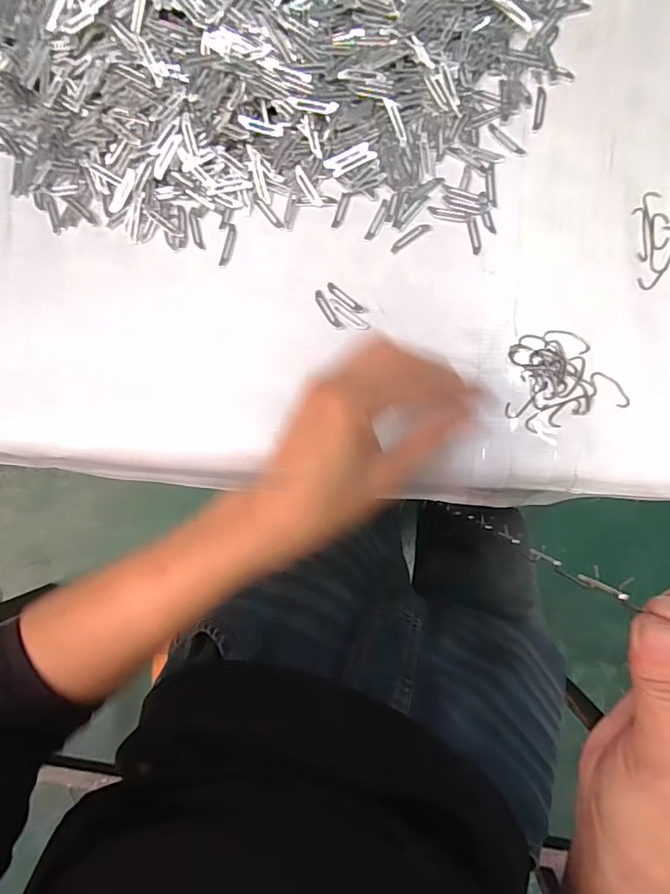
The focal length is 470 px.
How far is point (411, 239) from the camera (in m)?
0.34
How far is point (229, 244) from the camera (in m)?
0.35
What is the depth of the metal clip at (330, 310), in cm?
34.4
